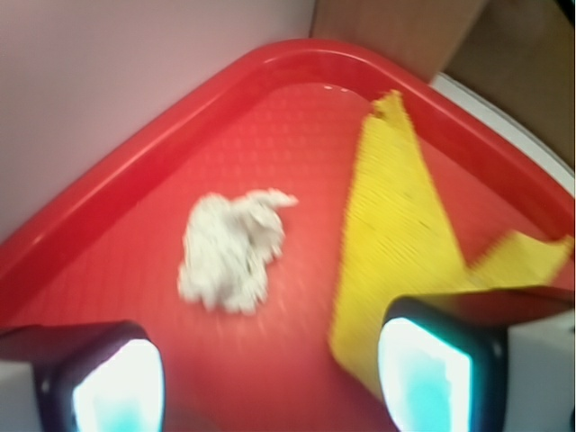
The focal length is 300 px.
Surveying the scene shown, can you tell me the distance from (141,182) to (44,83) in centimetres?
5.3

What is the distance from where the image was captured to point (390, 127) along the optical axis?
138mm

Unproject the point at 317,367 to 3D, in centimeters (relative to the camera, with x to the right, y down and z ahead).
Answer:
(1.7, 5.8, 11.6)

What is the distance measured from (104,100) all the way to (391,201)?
0.411ft

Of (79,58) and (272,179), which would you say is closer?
(79,58)

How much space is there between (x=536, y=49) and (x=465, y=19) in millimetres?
66

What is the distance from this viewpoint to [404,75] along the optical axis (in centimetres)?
14.6

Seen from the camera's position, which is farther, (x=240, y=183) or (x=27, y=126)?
(x=240, y=183)

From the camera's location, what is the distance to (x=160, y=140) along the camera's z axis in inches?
5.22

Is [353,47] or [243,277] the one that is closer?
[243,277]

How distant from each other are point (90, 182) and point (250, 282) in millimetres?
80

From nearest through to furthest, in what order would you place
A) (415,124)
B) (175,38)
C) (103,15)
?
(103,15)
(175,38)
(415,124)

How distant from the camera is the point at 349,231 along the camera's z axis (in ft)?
0.42

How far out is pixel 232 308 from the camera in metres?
0.11

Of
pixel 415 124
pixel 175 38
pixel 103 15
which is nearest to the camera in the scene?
pixel 103 15

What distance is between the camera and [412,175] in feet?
0.43

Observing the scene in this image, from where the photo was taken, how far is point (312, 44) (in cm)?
15.5

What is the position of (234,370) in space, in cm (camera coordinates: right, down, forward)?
(-1.5, 5.9, 11.5)

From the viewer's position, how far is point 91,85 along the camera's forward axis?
4.24 inches

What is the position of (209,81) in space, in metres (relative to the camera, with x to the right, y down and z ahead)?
(-0.032, -0.069, 0.145)

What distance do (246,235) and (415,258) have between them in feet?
0.23

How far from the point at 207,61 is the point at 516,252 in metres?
0.16

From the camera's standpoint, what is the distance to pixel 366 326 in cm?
10.8
